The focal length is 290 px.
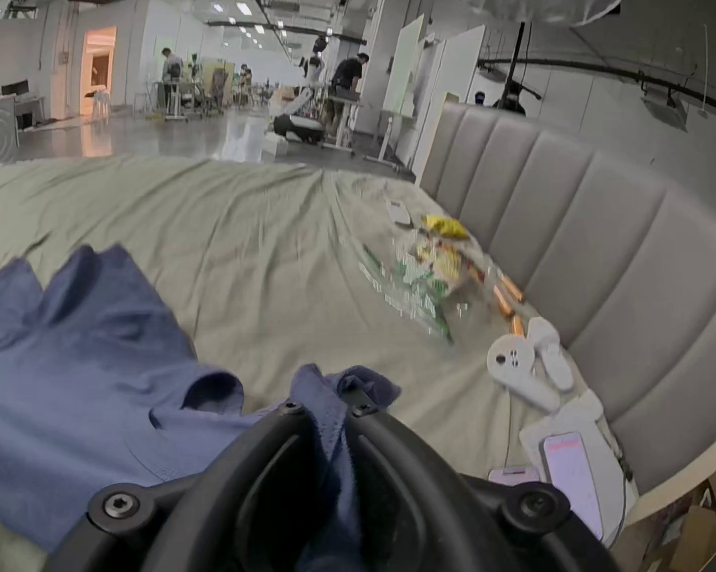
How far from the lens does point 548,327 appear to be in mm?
385

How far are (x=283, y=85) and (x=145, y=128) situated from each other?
347.9 centimetres

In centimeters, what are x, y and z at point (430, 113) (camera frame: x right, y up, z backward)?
(86.8, 194.6, -280.6)

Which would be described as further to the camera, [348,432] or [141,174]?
[141,174]

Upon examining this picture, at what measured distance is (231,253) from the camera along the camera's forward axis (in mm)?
428

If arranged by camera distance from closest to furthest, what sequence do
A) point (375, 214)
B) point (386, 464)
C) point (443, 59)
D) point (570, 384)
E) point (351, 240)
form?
point (386, 464) < point (570, 384) < point (351, 240) < point (375, 214) < point (443, 59)

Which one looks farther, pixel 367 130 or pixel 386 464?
pixel 367 130

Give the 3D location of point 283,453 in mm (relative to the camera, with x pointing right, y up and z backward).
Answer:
(-20, -49, -71)

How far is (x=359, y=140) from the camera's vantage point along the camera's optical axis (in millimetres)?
4559

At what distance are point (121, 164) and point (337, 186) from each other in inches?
28.10

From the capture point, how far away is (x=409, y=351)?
361 mm

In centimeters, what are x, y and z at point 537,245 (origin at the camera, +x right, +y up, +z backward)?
(36.8, 7.6, -50.8)

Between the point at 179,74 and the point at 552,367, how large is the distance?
657.7cm

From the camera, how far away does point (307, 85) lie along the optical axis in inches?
121.59

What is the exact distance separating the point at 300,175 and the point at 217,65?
20.111 ft

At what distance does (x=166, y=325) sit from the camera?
0.888 feet

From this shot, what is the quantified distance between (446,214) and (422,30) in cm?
354.8

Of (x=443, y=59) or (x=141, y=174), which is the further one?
(x=443, y=59)

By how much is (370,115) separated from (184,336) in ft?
17.521

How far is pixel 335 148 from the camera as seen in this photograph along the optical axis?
356.5 centimetres

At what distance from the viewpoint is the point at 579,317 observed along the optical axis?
405 mm

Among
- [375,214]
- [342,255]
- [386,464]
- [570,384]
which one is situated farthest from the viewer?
[375,214]

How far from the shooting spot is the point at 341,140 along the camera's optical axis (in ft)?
12.176
